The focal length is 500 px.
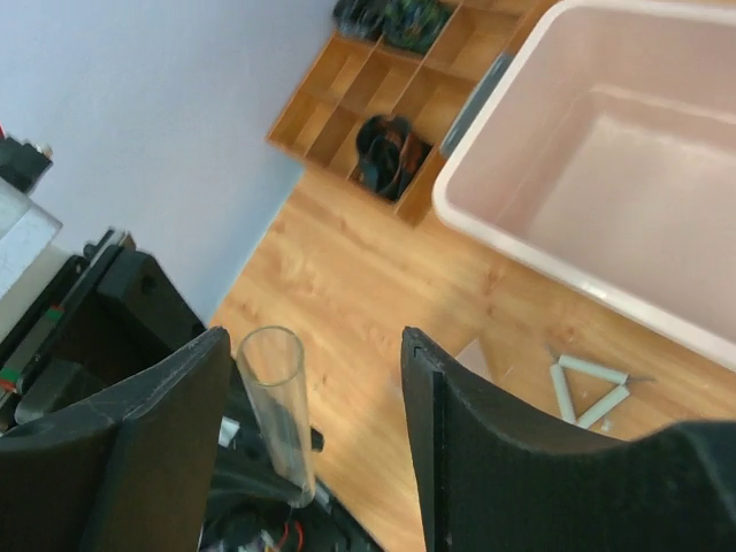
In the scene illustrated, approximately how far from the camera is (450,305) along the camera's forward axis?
537mm

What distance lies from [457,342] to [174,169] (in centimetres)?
40.9

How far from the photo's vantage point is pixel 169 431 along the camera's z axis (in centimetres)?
9.1

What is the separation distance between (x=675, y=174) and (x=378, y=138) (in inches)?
11.63

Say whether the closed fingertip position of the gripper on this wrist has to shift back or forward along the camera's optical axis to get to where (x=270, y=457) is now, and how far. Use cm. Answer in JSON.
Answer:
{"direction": "forward", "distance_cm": 5.8}

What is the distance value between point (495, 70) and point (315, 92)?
31.4 centimetres

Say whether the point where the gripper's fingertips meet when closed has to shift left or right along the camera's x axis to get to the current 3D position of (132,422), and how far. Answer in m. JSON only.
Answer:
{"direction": "left", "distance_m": 0.021}

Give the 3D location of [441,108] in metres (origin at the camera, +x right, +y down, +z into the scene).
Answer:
(0.089, -0.207, 0.615)

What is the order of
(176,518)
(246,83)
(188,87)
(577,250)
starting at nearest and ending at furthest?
(176,518) < (577,250) < (188,87) < (246,83)

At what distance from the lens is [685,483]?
3.5 cm

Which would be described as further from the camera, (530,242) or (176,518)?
(530,242)

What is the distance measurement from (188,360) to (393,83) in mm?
624

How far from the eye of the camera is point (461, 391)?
0.09 meters

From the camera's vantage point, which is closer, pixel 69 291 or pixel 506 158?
pixel 69 291

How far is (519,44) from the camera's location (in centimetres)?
55.2

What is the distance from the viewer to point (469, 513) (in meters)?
0.07

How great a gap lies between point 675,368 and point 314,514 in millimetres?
375

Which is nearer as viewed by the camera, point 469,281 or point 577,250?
point 577,250

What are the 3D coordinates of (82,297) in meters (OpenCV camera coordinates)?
(-0.099, 0.007, 0.164)

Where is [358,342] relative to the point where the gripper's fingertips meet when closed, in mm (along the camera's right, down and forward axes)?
(4, 58, 430)

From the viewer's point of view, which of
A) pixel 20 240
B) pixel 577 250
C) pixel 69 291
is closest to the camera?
pixel 20 240

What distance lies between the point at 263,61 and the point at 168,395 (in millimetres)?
632

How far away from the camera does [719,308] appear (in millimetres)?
419

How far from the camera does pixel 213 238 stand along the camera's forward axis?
0.71m

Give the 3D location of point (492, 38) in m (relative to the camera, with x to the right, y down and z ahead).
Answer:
(0.151, -0.289, 0.608)

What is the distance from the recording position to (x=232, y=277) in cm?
77.0

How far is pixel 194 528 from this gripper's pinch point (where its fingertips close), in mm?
60
